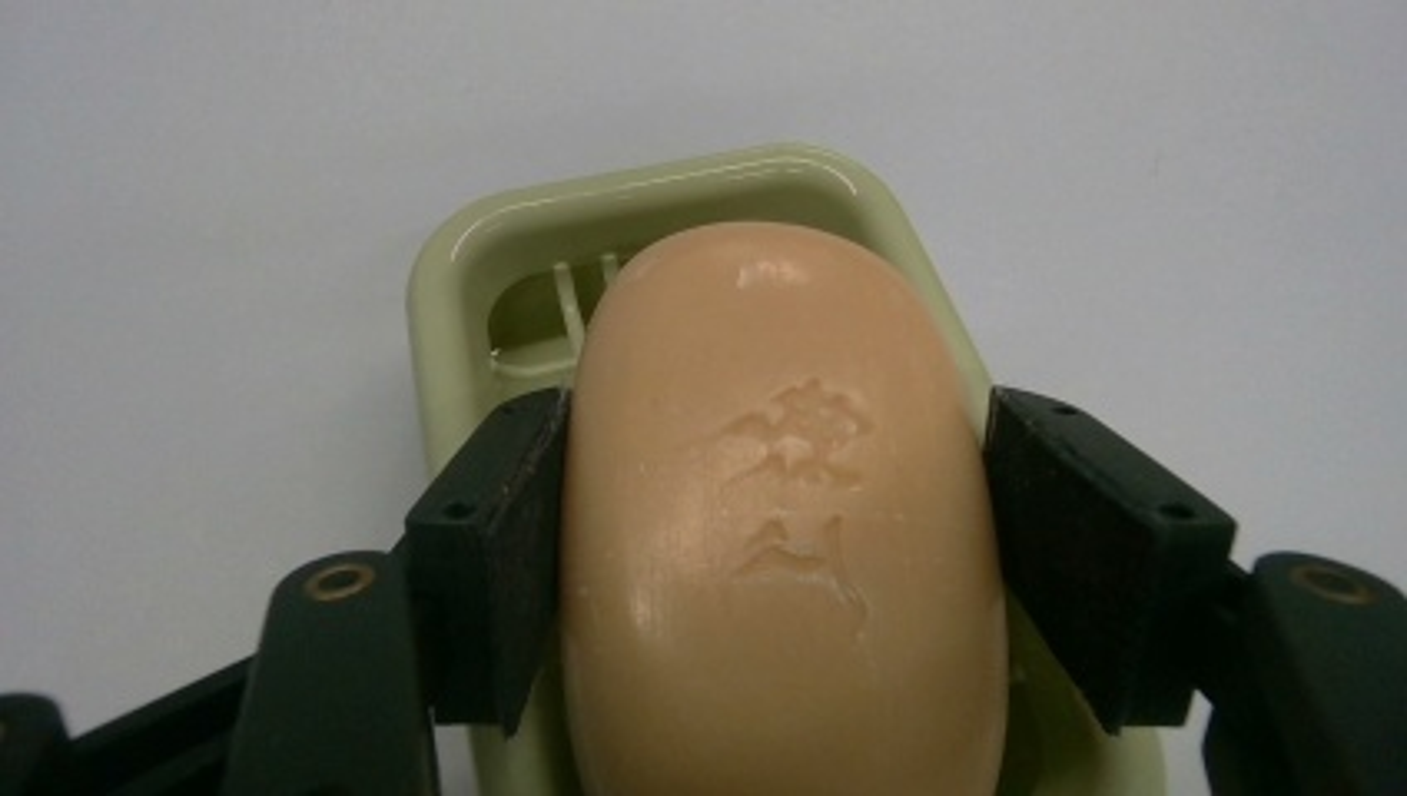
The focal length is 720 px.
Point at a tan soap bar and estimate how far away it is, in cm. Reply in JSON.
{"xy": [784, 631], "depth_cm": 7.4}
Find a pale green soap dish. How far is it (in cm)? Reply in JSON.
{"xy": [519, 260], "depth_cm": 12.3}
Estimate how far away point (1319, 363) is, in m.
0.155
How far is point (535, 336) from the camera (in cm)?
13.4
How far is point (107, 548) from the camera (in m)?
0.124
